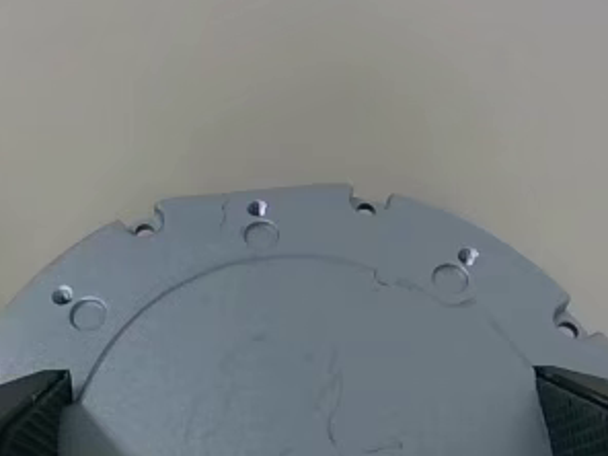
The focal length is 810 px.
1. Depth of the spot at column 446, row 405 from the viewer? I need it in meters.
0.094 m
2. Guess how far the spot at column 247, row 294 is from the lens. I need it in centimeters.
10.1 cm
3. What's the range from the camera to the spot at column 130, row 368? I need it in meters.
0.094 m
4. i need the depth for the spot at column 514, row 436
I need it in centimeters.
9.3 cm
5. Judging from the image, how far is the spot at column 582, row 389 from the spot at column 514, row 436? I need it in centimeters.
0.9 cm
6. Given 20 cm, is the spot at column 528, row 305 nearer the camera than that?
yes
